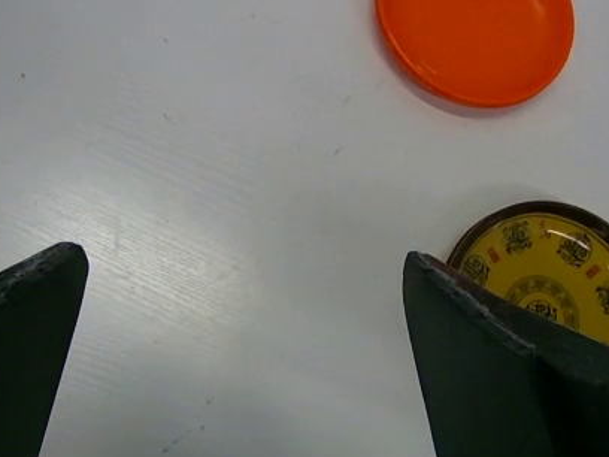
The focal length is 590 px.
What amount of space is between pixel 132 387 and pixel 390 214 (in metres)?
0.198

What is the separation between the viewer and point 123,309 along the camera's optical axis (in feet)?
1.160

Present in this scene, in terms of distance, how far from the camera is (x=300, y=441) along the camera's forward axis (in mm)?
362

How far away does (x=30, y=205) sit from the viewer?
35.3 centimetres

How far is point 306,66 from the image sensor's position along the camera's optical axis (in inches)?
15.98

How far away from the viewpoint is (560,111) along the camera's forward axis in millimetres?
440

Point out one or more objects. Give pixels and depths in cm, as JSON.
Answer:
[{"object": "orange plate", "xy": [475, 11], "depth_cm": 43.5}]

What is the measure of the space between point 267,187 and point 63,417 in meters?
0.186

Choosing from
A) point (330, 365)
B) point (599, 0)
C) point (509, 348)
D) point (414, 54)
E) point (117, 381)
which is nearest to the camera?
point (509, 348)

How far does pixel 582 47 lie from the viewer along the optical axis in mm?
455

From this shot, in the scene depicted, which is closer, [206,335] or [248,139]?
[206,335]

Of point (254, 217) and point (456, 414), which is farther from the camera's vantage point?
point (254, 217)

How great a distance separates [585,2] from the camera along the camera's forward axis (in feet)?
1.520

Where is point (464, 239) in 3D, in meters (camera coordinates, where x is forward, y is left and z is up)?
(0.393, -0.104, -0.007)

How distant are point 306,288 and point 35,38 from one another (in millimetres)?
244

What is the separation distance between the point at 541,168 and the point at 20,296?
39.3 cm

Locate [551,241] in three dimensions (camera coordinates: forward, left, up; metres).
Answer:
(0.412, -0.168, -0.008)

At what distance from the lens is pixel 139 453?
342mm
